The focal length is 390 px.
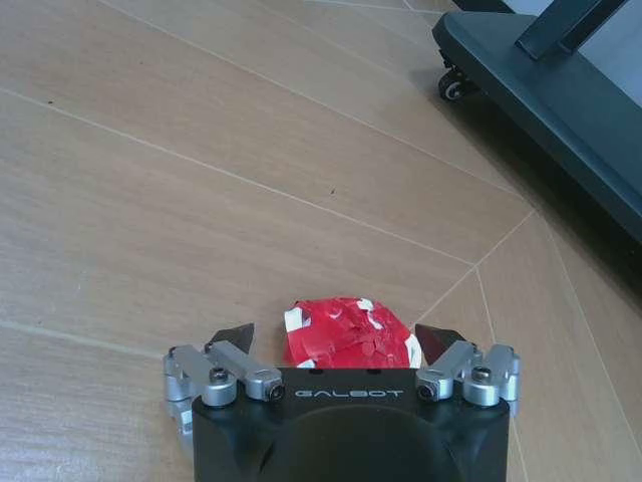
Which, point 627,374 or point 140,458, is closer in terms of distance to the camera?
point 140,458

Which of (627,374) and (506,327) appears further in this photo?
(627,374)

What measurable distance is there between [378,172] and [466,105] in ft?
0.906

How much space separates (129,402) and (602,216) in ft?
2.076

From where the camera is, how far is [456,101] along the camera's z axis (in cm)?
54.9

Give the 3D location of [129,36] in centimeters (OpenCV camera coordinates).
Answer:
(-15.3, -17.2, 32.1)

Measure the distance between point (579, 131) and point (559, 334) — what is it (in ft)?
0.771

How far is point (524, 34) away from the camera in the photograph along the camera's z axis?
50.7cm

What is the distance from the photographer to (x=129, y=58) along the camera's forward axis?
1.008ft

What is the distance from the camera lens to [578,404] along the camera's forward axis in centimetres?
31.7

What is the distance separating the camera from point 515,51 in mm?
493

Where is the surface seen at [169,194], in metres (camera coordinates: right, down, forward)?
(-0.095, -0.033, 0.254)

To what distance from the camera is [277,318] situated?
0.240 meters

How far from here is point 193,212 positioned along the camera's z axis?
25.5 centimetres

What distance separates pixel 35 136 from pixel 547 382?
0.409 metres

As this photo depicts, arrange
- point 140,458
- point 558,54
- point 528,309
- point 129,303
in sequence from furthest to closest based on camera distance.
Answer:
1. point 558,54
2. point 528,309
3. point 129,303
4. point 140,458

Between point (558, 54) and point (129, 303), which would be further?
point (558, 54)

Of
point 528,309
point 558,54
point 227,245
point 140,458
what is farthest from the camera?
point 558,54

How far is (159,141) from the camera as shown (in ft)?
0.903

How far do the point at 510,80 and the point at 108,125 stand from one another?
0.407m

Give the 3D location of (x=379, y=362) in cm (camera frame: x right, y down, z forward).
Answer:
(3.6, 6.4, 21.4)

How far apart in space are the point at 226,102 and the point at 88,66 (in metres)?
0.102

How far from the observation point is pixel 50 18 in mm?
293
